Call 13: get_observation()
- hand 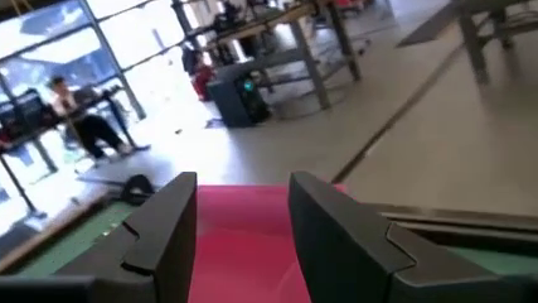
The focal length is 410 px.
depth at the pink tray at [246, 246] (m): 0.49
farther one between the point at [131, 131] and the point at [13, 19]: point at [131, 131]
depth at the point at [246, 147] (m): 3.40
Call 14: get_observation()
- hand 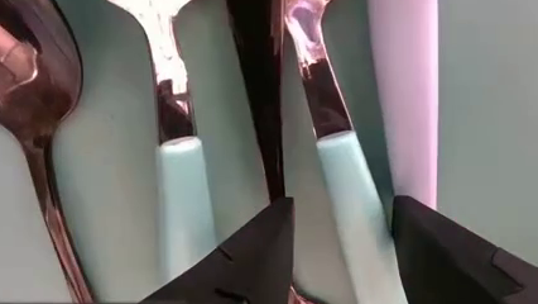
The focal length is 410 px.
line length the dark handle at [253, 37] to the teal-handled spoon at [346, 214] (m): 0.05
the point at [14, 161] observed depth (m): 0.11
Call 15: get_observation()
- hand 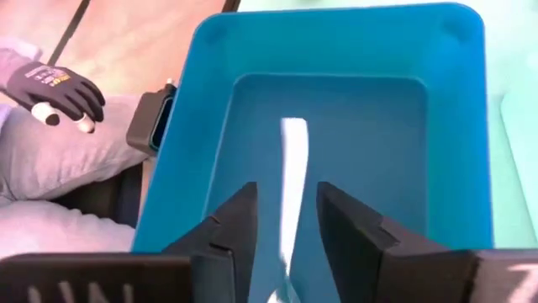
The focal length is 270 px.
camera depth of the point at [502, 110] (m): 0.19
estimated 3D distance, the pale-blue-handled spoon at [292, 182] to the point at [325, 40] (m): 0.11
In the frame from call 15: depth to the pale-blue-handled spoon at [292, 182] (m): 0.21
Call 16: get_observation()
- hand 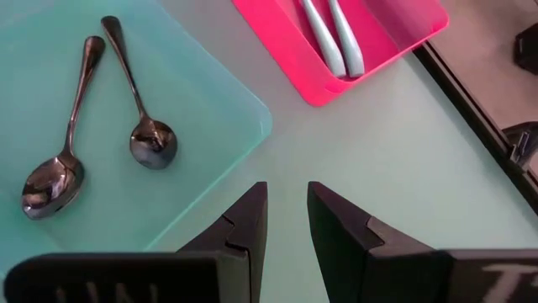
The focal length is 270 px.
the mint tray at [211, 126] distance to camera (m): 0.27
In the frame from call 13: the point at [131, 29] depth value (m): 4.82
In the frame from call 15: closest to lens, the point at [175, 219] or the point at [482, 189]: point at [482, 189]
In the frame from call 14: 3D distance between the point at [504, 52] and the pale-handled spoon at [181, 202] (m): 0.09
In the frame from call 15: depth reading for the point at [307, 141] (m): 0.23
